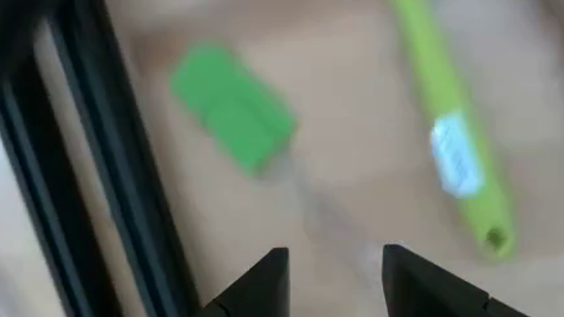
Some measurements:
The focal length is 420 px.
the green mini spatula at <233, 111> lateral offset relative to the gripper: Left: 4.1 cm.
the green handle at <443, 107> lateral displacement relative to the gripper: Right: 5.2 cm.
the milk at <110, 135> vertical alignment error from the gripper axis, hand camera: Milk not found.
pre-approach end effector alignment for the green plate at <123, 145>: No green plate in view.
